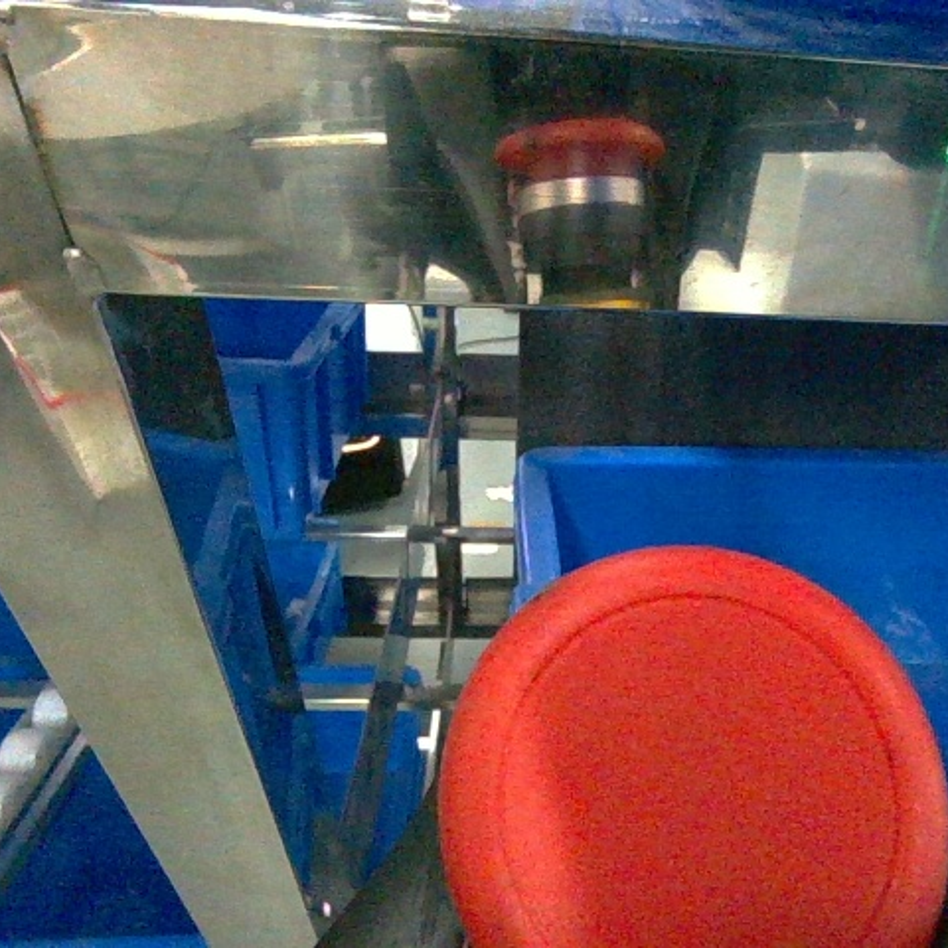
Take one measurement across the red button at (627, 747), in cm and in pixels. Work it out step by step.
Real size ~ 4.0 cm
Edges: (445, 747), (939, 747)
Apparent size = 939 - 445 = 494 px
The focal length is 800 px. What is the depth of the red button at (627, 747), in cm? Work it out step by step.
Depth = focal length * real size / apparent size = 800 * 4.0 / 494 = 6.5 cm
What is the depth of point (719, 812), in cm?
6.3
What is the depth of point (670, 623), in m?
0.065
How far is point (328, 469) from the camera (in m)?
0.762
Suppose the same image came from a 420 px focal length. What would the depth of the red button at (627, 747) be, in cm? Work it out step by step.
Depth = focal length * real size / apparent size = 420 * 4.0 / 494 = 3.4 cm
